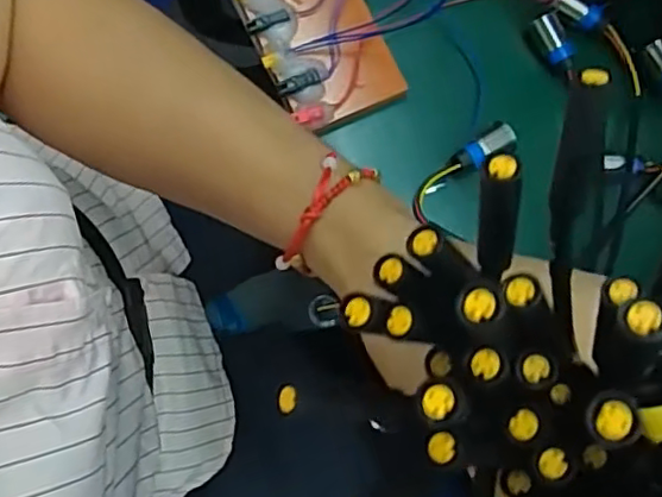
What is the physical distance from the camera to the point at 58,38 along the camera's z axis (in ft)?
1.01

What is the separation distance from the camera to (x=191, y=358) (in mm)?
483

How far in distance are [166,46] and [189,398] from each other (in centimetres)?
25.6

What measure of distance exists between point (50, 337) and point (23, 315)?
1.6cm

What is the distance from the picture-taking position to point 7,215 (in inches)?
9.43

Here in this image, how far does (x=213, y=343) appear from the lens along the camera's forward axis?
1.761 ft

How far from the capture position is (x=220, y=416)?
0.51 m

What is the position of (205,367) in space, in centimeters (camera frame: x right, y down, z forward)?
(-9.2, 8.6, 50.1)

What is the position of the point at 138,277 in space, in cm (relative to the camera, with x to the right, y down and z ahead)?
(-12.7, 1.9, 45.2)

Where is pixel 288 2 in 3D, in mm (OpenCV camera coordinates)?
(-28, -153, 434)

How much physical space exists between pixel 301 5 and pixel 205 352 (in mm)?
253

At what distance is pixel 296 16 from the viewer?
1.419 feet

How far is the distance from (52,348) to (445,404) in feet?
0.59

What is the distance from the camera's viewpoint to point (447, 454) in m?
0.14

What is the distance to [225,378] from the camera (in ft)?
1.77

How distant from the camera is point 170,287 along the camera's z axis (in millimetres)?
484

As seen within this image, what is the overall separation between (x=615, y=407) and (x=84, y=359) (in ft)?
0.72
